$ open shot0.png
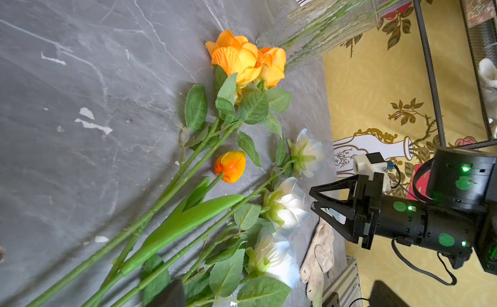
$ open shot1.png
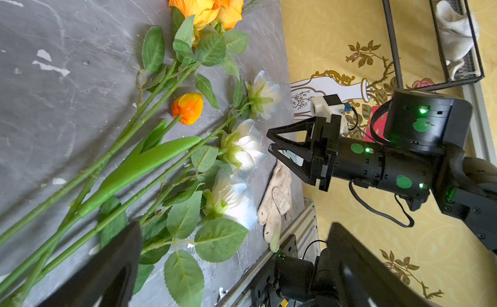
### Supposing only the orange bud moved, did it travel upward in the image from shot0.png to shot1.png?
yes

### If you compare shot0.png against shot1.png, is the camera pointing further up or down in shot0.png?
up

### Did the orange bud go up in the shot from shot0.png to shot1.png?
yes

